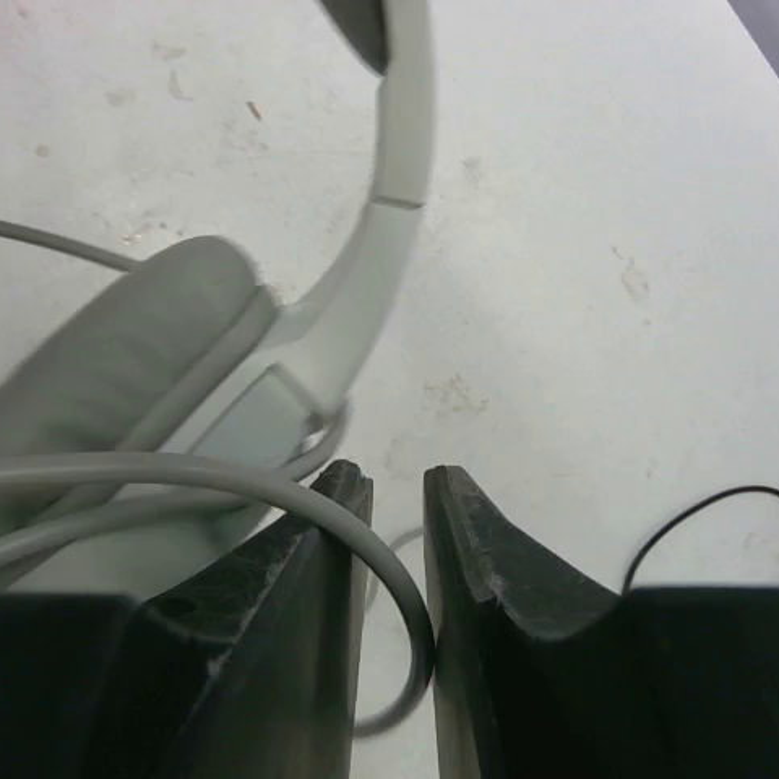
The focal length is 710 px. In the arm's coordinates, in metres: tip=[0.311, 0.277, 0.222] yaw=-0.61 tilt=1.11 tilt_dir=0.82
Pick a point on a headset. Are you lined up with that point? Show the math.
Headset: at (177, 390)
Spot straight below the gripper: (283, 513)
Error right in the image ≈ -0.045 m
Error up in the image ≈ 0.012 m
Image right, in the arm's axes = (cos(yaw), sin(yaw)) = (cos(-0.61), sin(-0.61)) = (0.820, -0.573)
Image up, in the arm's axes = (-sin(yaw), cos(yaw)) = (0.573, 0.820)
Move = error right × image right + error up × image up = -0.045 × (0.820, -0.573) + 0.012 × (0.573, 0.820) = (-0.030, 0.036) m
New position = tip + move = (0.311, 0.277) + (-0.030, 0.036) = (0.281, 0.313) m
Length of the move = √((-0.030)² + 0.036²) = 0.047 m
Lined up (within 0.02 m)? 0.047 ≥ 0.02, so no
